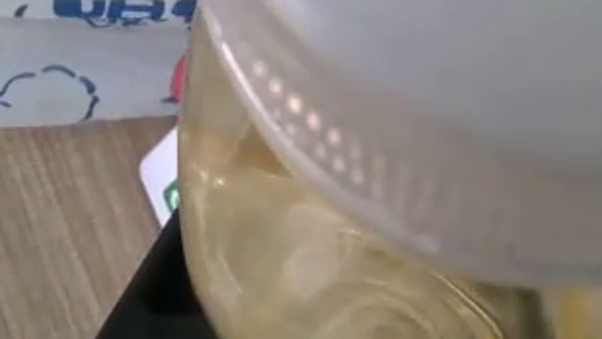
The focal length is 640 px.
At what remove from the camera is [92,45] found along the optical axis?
7.81 inches

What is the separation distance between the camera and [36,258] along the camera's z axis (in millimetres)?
227

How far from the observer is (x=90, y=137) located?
0.816 ft

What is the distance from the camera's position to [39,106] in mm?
209

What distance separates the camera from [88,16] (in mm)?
186

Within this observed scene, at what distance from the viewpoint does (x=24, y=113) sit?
0.685 feet

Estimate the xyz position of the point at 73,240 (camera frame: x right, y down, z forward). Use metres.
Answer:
(-0.079, 0.025, 0.234)

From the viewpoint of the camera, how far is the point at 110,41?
0.20 metres

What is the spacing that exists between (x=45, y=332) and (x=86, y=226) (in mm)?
38

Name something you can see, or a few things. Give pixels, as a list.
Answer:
- bottle [435, 312]

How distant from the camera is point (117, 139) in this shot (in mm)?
253

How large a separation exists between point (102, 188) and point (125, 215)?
0.01 meters

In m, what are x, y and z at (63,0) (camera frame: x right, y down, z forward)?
(-0.062, -0.045, 0.176)
